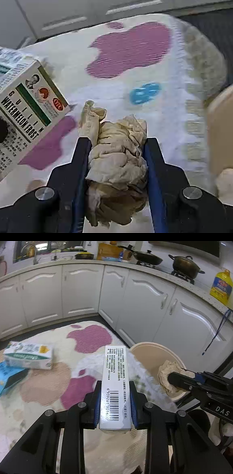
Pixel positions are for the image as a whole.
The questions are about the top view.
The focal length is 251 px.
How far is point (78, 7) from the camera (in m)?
1.431
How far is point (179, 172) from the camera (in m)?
0.093
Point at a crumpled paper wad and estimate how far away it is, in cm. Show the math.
Position in the image: (120, 160)
Edge pixels: (88, 165), (146, 163)
Apparent size = √((146 - 88)² + (165 - 163)²) = 58 px
True size ≈ 2.4 cm
Distance from the camera = focal length × true size / apparent size = 251 × 2.4 / 58 = 10.4 cm
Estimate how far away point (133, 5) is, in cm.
137.0
